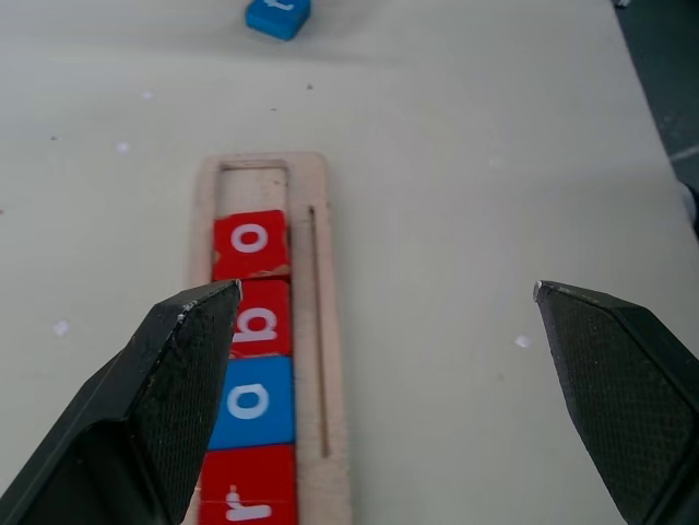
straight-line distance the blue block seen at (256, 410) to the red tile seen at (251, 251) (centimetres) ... 6.3
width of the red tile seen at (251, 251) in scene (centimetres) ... 3.0
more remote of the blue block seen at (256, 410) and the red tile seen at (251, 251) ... red tile
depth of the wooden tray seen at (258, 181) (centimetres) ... 20.3
